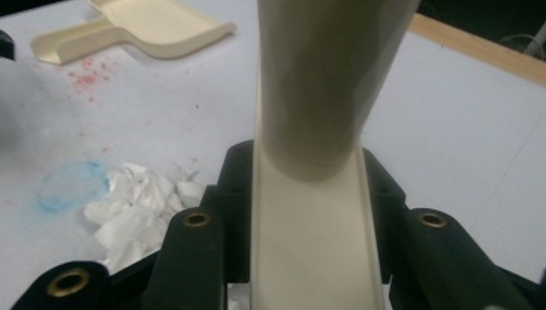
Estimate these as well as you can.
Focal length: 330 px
Q1. What depth does the camera see pixel x=126, y=297 at (centimetres)? Just the number.
A1. 6.4

Q2. What depth would a depth sensor at the camera report for pixel x=261, y=168 (centimetres)? Just the number.
A2. 8.7

Q3. Which is the more faraway one, pixel x=60, y=47 or pixel x=5, y=193?
A3. pixel x=60, y=47

Q4. Where along the depth axis is pixel x=244, y=8, counting from the camera (centimetres)? Just the number.
A4. 43.1

Q5. Which is nearer to the camera, would you say: pixel x=232, y=12 or pixel x=476, y=155?
A5. pixel x=476, y=155

Q6. how far is pixel x=126, y=297 from pixel x=261, y=168 in real life
(in centimetres) Just the number.
A6. 4.2

